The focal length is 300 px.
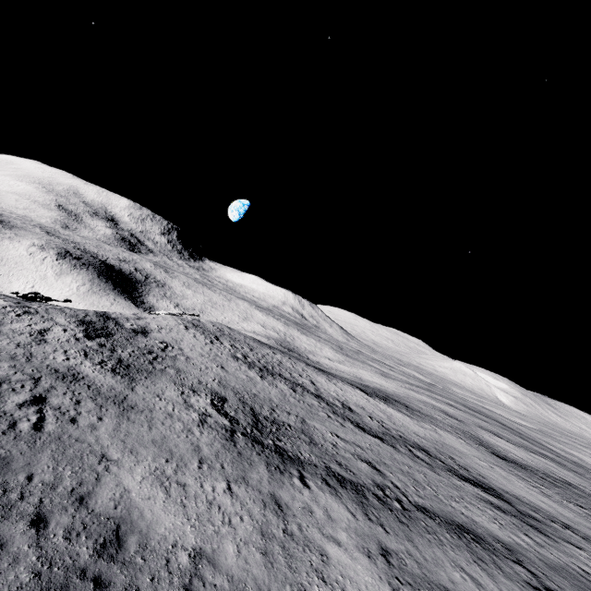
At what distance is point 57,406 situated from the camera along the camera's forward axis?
41.2ft

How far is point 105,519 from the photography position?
26.7ft

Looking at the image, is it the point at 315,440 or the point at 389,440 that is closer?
the point at 315,440

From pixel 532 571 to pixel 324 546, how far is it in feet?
37.7

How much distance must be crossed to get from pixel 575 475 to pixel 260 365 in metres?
61.9

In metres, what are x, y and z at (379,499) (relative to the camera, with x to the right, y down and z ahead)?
(4.28, 10.43, 15.14)

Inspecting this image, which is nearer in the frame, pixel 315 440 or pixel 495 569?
pixel 495 569

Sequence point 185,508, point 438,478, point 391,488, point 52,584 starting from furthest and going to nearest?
point 438,478, point 391,488, point 185,508, point 52,584

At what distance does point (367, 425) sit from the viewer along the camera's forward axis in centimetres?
2969

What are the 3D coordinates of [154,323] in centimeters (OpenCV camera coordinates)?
(-1659, 332, 3481)

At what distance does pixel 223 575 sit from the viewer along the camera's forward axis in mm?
7848

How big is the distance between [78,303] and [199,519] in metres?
89.9

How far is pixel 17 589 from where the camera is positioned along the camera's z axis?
578 cm

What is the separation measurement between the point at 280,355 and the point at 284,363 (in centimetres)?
450

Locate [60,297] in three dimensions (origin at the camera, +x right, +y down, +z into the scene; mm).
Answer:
(-62830, 617, 79000)

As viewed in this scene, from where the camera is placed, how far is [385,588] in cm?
937

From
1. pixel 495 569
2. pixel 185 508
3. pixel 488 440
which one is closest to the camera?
pixel 185 508

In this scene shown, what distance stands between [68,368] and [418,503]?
2090 cm

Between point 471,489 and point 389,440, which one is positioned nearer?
point 471,489

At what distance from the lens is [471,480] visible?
997 inches

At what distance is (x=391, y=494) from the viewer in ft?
53.1

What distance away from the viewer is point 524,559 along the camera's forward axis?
14703 millimetres

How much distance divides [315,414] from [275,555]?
17.7 metres
